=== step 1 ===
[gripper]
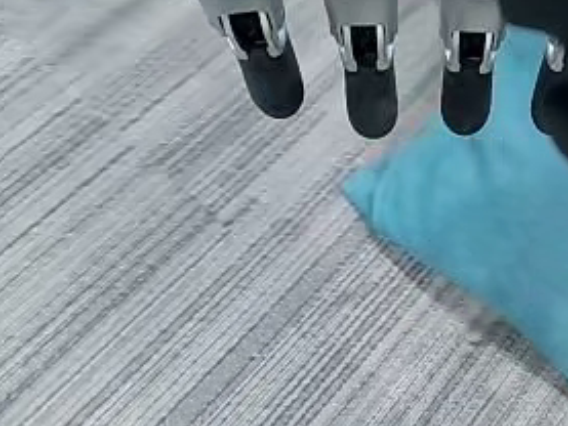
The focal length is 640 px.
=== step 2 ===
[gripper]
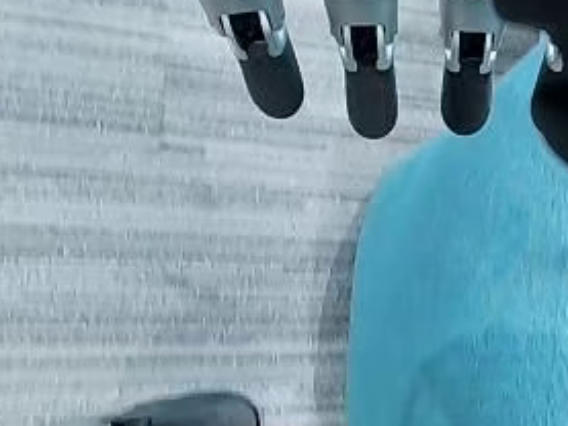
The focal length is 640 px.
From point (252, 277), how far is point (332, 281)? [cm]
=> 7cm
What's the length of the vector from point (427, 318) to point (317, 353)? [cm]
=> 19cm
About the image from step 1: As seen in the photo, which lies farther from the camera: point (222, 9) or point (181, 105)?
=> point (181, 105)
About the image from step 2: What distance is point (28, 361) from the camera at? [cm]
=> 55cm
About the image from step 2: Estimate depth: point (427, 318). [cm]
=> 42cm
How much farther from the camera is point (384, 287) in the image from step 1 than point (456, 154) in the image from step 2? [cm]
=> 17cm
